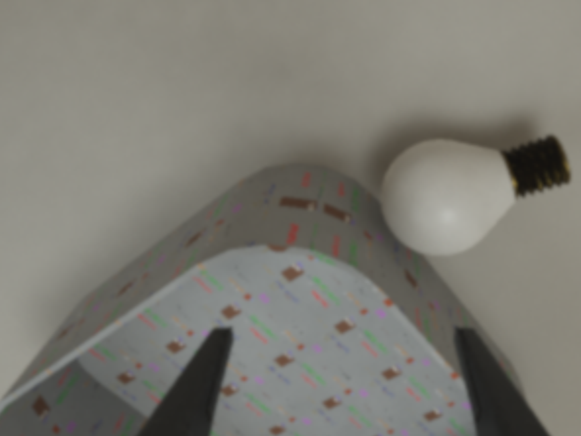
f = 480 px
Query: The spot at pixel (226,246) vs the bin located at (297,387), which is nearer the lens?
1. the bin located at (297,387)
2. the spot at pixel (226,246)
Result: 2
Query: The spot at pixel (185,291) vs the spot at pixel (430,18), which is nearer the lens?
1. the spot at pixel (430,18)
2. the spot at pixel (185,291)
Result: 1
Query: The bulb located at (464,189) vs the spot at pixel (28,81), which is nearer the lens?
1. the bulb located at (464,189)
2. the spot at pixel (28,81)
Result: 1
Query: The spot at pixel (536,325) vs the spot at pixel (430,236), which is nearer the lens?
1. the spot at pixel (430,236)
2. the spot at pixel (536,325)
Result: 1
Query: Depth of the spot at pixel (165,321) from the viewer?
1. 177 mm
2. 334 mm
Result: 2
